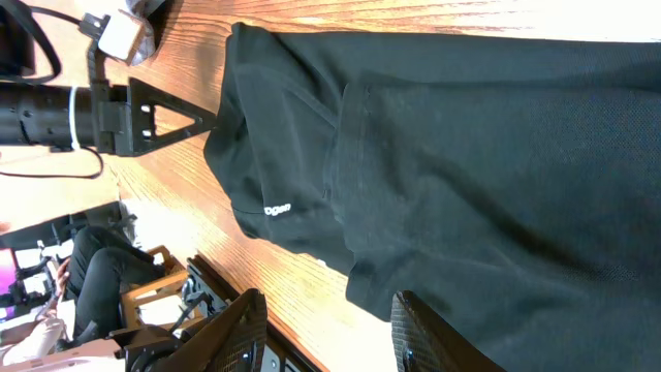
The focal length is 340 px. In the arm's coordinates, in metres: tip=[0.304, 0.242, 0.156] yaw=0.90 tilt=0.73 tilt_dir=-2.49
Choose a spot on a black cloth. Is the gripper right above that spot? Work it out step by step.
Black cloth: at (452, 150)
Where the gripper would land: (493, 193)
Offset right in the picture ≈ -0.028 m
Offset up in the picture ≈ 0.024 m
Picture right, in the arm's axes = (cos(yaw), sin(yaw)) = (cos(0.90), sin(0.90)) = (0.622, 0.783)
Picture up, in the arm's axes = (-sin(yaw), cos(yaw)) = (-0.783, 0.622)
Move = offset right * picture right + offset up * picture up = -0.028 * (0.622, 0.783) + 0.024 * (-0.783, 0.622) = (-0.036, -0.007) m
Target = tip + move = (0.304, 0.242) + (-0.036, -0.007) = (0.268, 0.235) m
Length of the move = sqrt((-0.036)^2 + (-0.007)^2) = 0.037 m
Lined up (within 0.02 m)? 0.037 >= 0.02, so no
